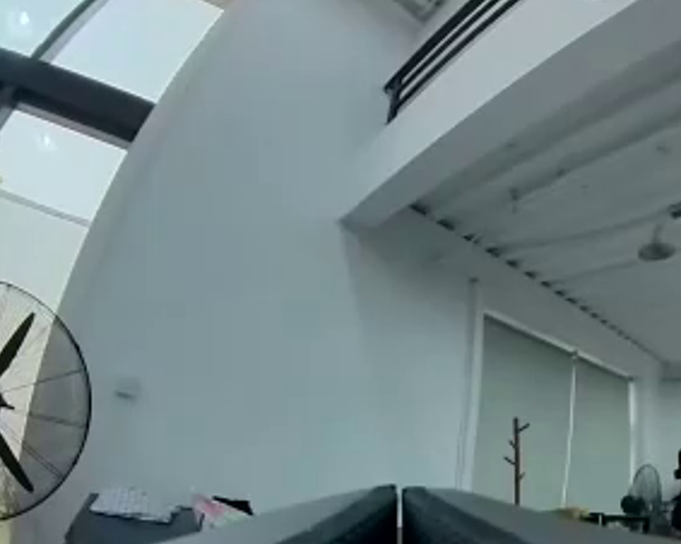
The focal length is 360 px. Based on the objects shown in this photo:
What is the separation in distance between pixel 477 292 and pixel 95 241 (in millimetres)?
2339

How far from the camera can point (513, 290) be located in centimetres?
265.7

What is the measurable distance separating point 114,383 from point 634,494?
387.3 cm

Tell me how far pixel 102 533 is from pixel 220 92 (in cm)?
215.2

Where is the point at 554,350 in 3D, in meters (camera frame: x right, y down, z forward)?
(1.990, 0.720, 2.965)

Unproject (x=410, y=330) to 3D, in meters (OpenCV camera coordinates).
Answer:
(0.426, 0.363, 2.177)

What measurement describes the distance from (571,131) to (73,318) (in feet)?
7.832

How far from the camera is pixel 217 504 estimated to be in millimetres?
981

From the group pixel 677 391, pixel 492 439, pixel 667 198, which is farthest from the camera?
pixel 677 391

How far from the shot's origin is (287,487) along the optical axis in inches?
63.23

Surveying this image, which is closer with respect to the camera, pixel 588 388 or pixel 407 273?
pixel 407 273

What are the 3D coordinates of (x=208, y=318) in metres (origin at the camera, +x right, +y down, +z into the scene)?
(-0.629, 0.216, 1.691)

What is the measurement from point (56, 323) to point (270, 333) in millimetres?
943

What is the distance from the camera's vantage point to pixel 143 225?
167.2 cm

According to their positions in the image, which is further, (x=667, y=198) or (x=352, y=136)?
(x=352, y=136)

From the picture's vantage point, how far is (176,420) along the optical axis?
1501mm

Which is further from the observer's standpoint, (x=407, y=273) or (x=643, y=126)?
(x=407, y=273)

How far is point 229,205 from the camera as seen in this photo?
1893 mm

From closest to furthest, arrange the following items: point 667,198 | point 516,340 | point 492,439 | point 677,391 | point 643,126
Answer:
point 643,126
point 667,198
point 492,439
point 516,340
point 677,391

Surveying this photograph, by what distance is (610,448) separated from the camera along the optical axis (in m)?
3.096

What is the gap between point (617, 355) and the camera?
3.299m

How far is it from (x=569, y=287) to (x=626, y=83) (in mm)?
2033

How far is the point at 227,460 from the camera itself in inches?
60.50
